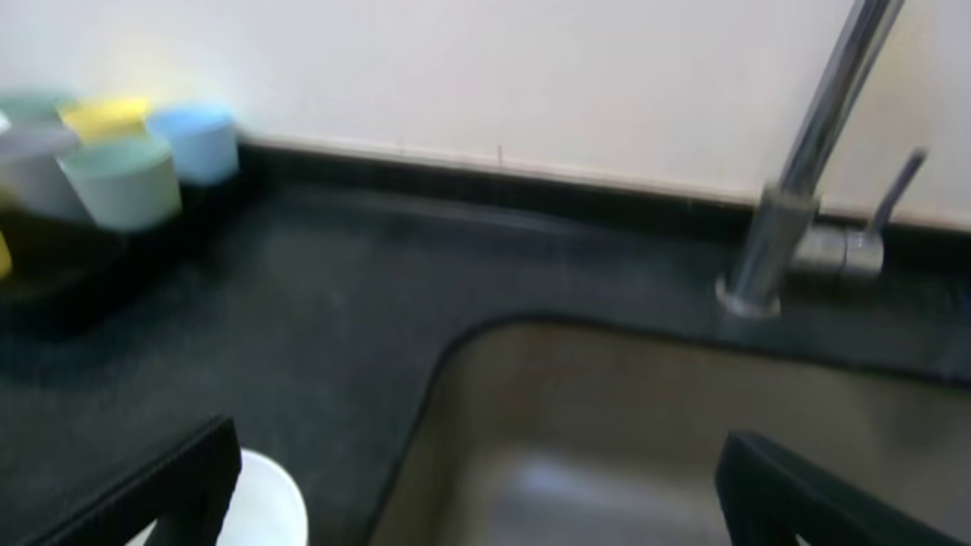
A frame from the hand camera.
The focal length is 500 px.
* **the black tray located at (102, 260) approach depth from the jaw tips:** 9.1 inches.
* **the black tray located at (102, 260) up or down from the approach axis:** Down.
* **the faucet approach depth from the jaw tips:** 9.5 inches.
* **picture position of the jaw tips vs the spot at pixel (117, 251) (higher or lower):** Lower.
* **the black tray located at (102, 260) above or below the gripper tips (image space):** Above.
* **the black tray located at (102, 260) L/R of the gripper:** Left.
